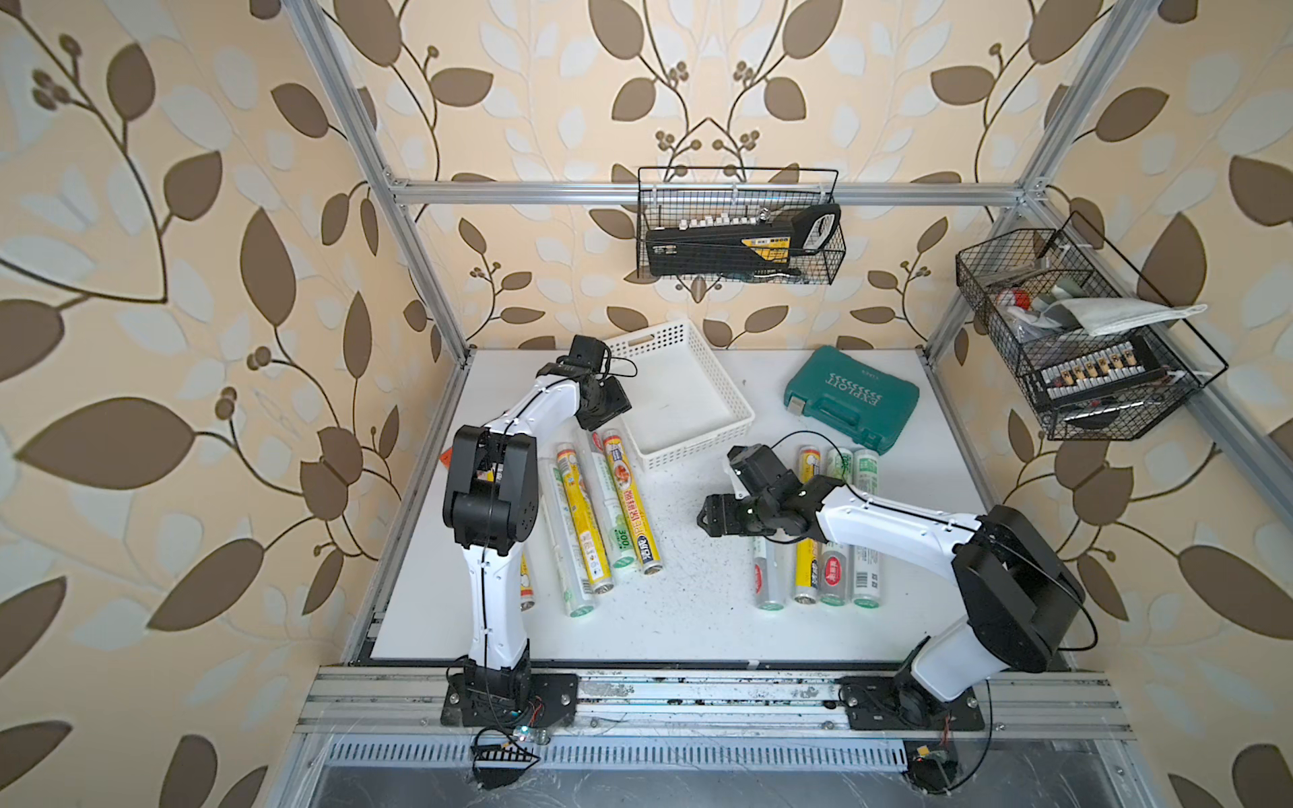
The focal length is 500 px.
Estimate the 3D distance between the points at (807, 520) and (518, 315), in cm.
83.8
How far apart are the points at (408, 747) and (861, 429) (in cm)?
94.4
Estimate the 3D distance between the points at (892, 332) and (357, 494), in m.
1.20
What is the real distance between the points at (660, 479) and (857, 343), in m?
0.63
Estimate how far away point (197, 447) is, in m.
0.58
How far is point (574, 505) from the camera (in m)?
0.93
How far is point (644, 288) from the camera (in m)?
1.13
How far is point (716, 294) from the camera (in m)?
1.13
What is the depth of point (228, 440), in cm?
62.2
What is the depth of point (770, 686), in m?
0.77
